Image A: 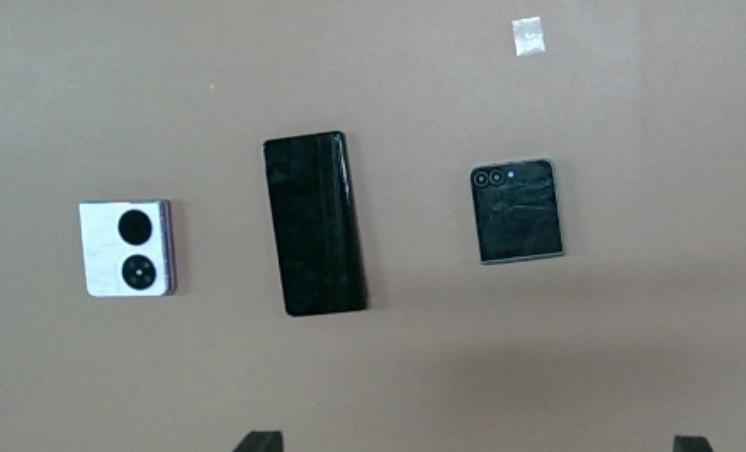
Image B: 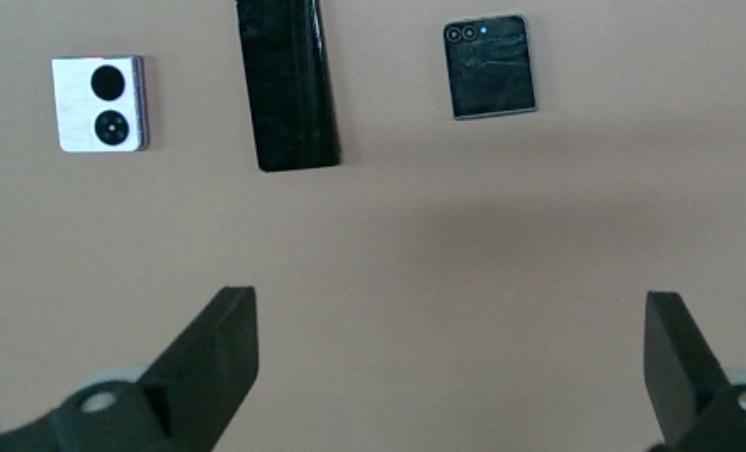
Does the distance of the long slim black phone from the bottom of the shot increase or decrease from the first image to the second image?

increase

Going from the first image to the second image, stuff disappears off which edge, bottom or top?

top

